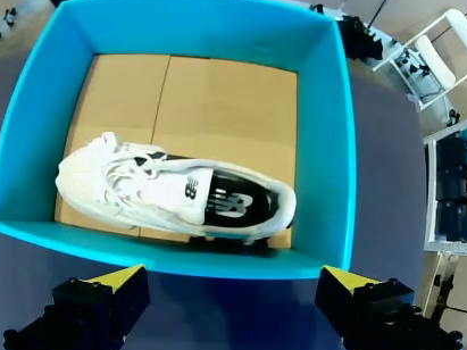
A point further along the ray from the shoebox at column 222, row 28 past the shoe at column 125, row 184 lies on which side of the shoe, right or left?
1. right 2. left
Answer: 2.
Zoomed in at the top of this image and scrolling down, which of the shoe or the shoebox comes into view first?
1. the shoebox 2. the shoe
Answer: 1.
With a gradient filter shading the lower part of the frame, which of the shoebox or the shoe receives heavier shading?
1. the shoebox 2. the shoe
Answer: 2.
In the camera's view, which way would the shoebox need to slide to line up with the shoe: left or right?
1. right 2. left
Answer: 2.
